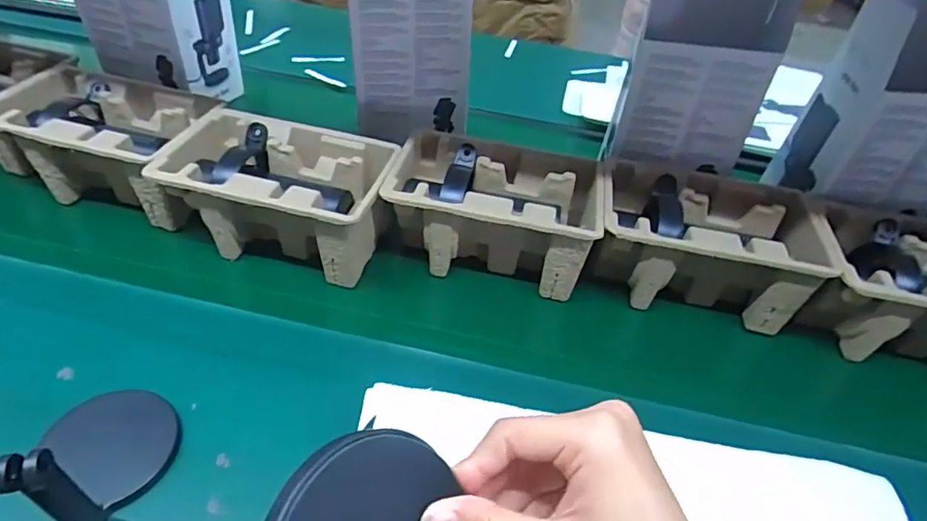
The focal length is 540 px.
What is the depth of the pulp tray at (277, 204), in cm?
59.9
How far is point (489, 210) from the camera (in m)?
0.552
